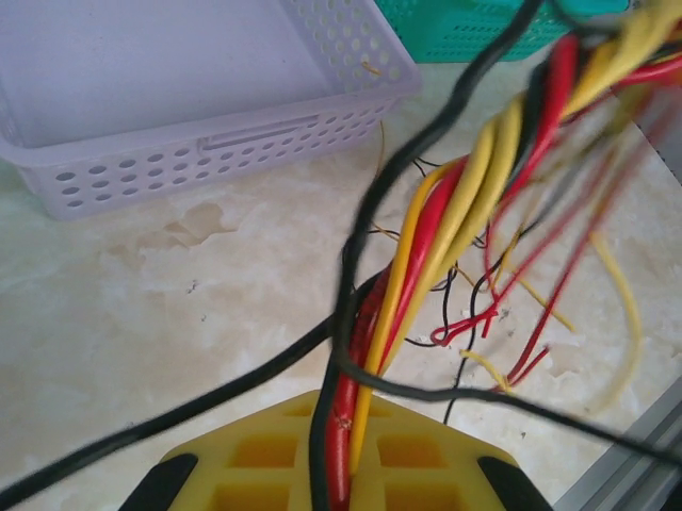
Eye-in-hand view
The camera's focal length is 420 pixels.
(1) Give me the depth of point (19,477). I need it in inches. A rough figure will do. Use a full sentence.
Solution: Point (19,477) sits 8 inches from the camera.
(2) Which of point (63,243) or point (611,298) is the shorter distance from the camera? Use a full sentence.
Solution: Of point (611,298) and point (63,243), the one nearer the lens is point (63,243).
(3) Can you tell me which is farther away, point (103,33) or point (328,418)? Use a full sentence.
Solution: Of point (103,33) and point (328,418), the more distant from the viewpoint is point (103,33).
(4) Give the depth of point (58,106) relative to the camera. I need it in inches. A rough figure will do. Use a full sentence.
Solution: Relative to the camera, point (58,106) sits at a depth of 11 inches.
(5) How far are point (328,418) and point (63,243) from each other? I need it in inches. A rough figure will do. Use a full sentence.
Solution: In the real scene, point (328,418) and point (63,243) are separated by 10 inches, point to point.
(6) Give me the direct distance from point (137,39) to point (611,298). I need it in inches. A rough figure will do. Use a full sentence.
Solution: The distance separating point (137,39) and point (611,298) is roughly 19 inches.
